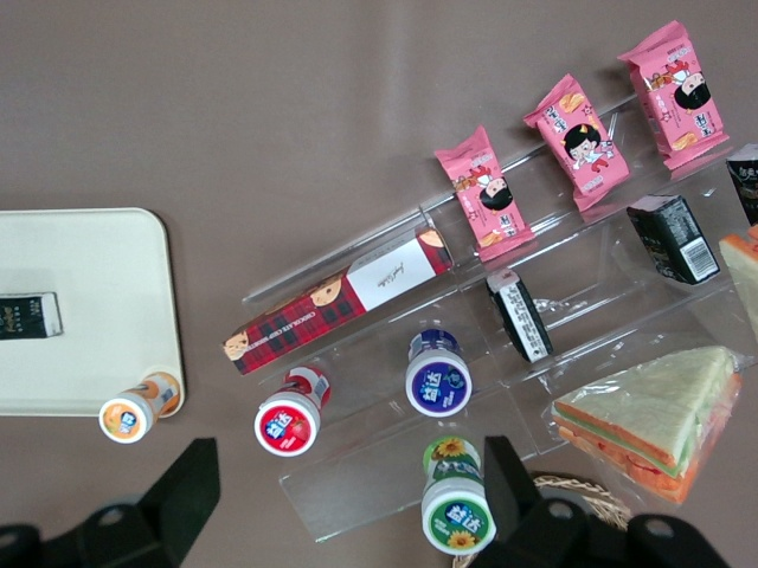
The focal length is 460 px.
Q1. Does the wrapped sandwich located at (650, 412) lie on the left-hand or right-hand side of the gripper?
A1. right

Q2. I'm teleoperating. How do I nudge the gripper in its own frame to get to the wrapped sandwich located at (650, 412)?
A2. right 19.8 cm, down 5.8 cm, forward 16.0 cm

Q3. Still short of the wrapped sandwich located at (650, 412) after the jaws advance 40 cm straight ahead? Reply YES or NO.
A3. NO

